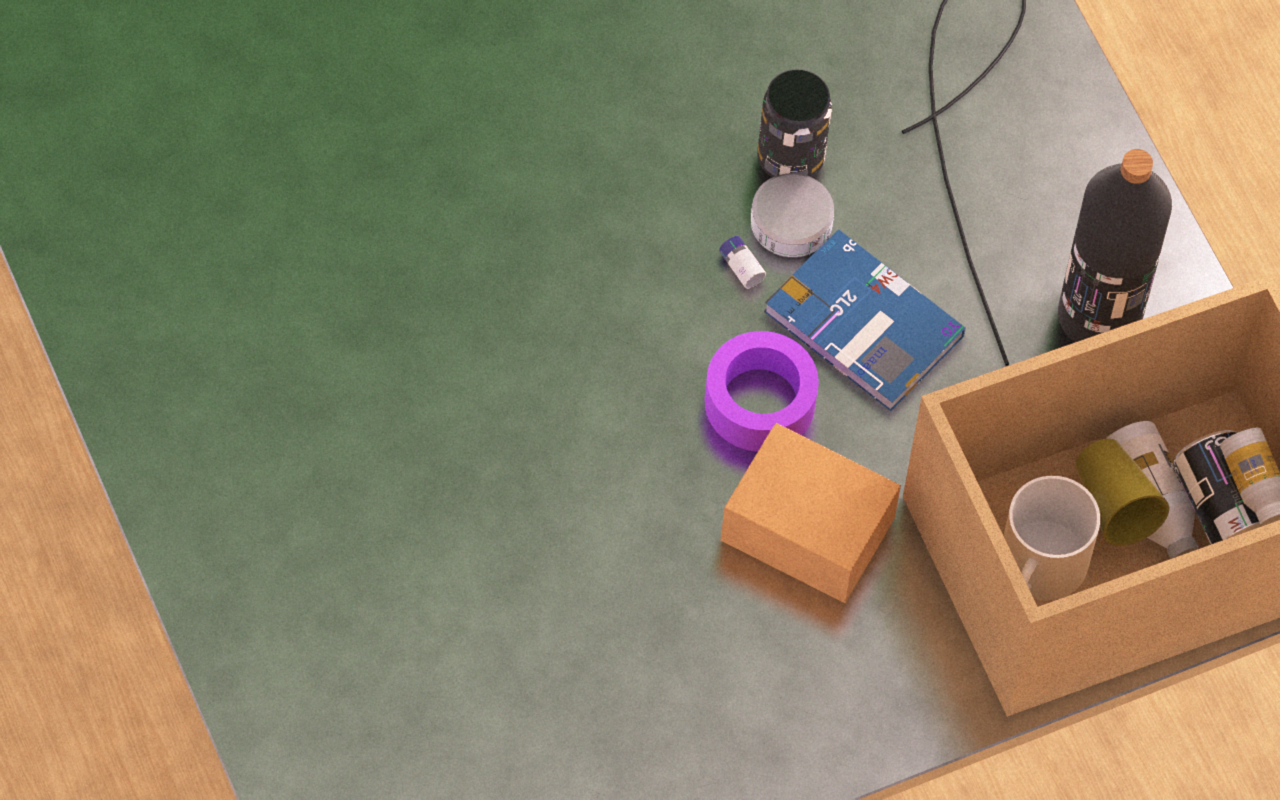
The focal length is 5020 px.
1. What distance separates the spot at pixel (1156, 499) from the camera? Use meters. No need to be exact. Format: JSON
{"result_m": 5.0}
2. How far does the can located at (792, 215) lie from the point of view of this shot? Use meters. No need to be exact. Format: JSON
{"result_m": 5.2}
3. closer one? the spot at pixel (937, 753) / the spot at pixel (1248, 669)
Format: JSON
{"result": "spot at pixel (937, 753)"}
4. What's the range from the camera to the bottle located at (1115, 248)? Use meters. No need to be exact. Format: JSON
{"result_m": 5.0}
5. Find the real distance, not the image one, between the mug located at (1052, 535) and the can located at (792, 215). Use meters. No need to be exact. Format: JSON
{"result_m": 0.4}
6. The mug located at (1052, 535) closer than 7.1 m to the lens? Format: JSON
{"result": true}
